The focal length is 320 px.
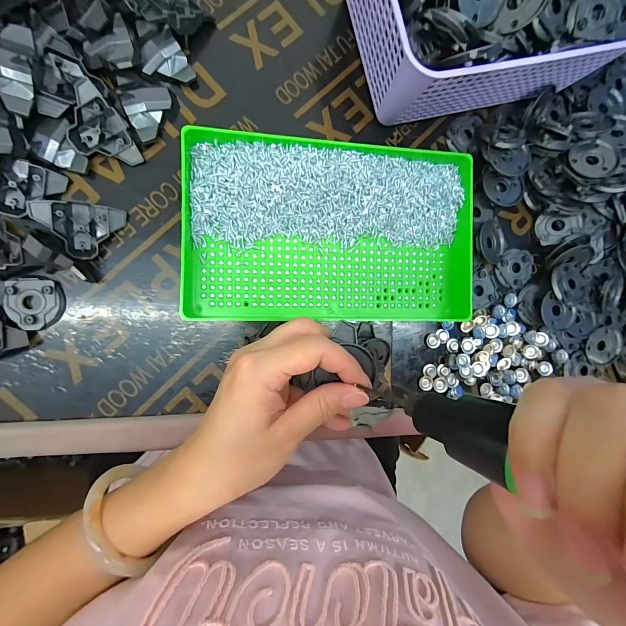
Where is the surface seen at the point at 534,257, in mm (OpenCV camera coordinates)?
(231, -58, 339)

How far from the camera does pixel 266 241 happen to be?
281mm

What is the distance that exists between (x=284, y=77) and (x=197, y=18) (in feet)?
0.26

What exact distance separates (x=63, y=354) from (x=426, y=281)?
0.32m

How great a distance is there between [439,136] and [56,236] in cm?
35.2

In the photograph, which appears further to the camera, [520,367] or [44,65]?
[520,367]

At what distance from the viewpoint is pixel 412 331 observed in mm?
317

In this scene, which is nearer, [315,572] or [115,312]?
[315,572]

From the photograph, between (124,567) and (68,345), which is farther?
(68,345)

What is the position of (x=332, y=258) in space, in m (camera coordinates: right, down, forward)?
(0.018, -0.049, 0.291)

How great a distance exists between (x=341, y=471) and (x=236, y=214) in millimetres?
262

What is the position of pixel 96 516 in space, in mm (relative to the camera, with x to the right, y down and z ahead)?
(-133, 125, 199)

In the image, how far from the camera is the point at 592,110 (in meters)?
0.33

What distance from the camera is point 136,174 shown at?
277 mm

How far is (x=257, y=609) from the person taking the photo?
0.18m

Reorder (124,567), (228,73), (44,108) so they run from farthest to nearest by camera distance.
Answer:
(228,73) → (44,108) → (124,567)

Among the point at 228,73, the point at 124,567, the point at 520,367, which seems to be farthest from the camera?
the point at 520,367

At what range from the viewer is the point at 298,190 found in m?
0.26

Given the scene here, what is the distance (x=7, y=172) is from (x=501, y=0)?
395 millimetres

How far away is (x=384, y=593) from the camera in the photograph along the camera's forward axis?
0.629 ft

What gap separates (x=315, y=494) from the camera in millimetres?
274

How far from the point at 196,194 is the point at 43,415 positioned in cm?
21.7

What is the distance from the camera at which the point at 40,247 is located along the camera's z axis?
8.83 inches
